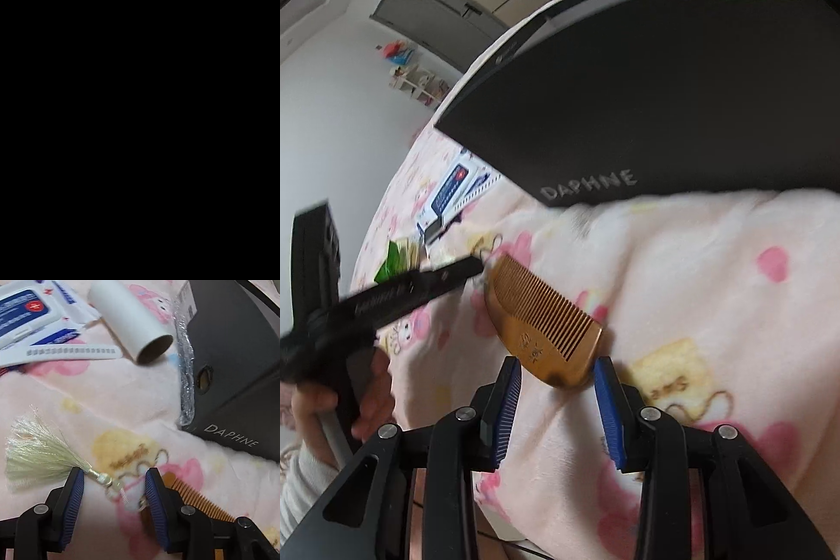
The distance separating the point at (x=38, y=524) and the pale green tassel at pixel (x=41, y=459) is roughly 0.06 m.
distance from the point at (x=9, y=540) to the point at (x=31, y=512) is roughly 0.02 m
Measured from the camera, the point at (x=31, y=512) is 0.07 m away.
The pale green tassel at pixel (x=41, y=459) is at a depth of 0.12 m.
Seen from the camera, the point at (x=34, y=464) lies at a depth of 0.12 m.
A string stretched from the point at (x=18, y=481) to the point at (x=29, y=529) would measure 0.07 m.
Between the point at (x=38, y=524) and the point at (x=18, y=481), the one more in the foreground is the point at (x=38, y=524).
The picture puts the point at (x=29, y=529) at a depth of 0.06 m.
